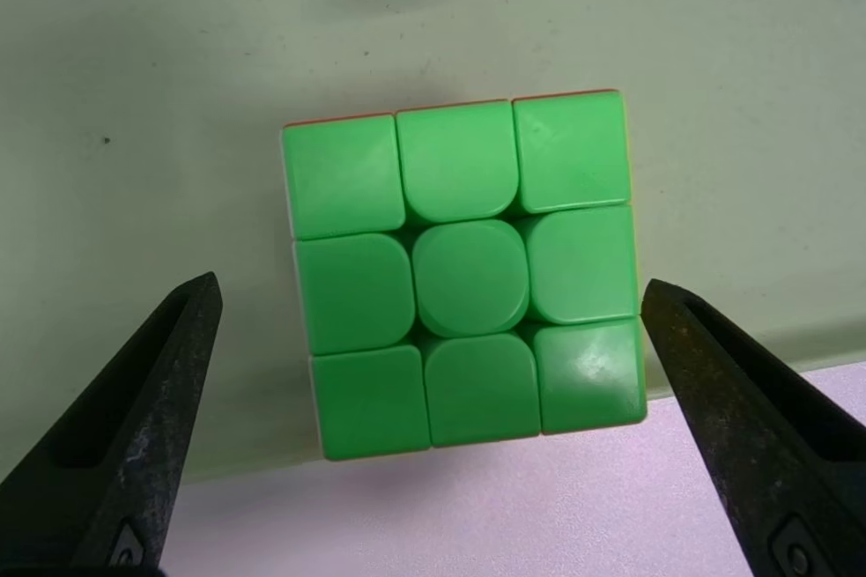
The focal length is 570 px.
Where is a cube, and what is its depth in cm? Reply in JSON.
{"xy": [455, 137], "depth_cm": 9.4}
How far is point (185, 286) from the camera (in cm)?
11.2
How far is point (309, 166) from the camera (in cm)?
9.4
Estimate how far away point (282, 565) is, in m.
0.163
